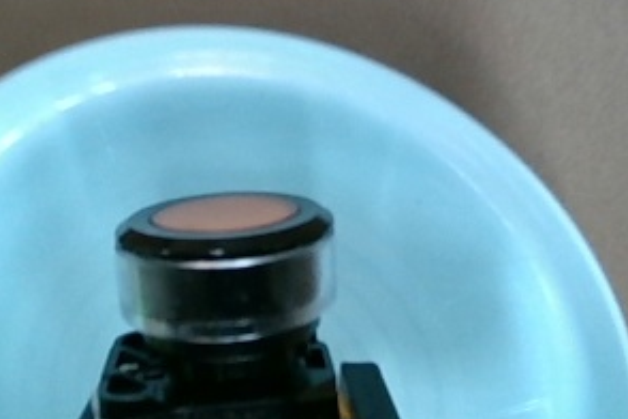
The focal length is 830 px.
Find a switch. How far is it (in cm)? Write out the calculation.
Position in the image: (221, 330)
Endpoints: (103, 417), (335, 398)
Size in the image = √((335 − 103)² + (417 − 398)²) = 233 px
Real size ≈ 3.7 cm
Distance = focal length × real size ÷ size in the image = 830 × 3.7 ÷ 233 = 13.2 cm
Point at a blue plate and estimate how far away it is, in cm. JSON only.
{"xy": [520, 236], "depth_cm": 17.4}
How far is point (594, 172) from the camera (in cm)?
18.3
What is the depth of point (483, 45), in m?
0.182
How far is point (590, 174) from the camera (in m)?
0.183
